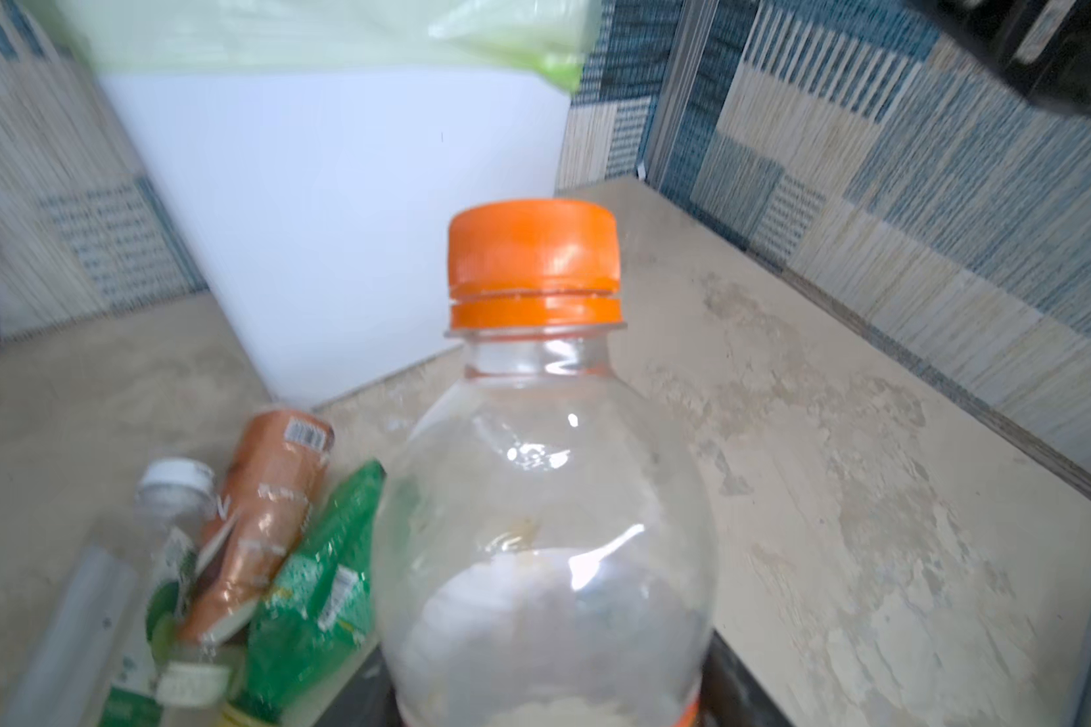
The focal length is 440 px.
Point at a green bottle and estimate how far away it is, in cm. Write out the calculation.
Pixel: (314, 616)
Opposite edges: (268, 591), (360, 646)
Apparent size = √((360 − 268)² + (646 − 591)²) = 107 px
Physical size ≈ 6.4 cm
Distance from the camera = focal length × physical size / apparent size = 440 × 6.4 / 107 = 26.3 cm
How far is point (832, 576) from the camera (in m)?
0.355
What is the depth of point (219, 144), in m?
0.223
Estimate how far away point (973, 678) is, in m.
0.321
